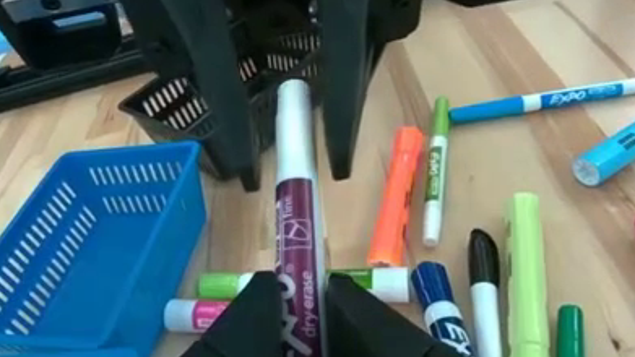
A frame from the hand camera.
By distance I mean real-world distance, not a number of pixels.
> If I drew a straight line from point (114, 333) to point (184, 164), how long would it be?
~13.7 cm.
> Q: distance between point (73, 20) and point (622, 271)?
~27.0 cm.
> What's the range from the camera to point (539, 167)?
~33.5 cm.
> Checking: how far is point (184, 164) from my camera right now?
~34.4 cm.
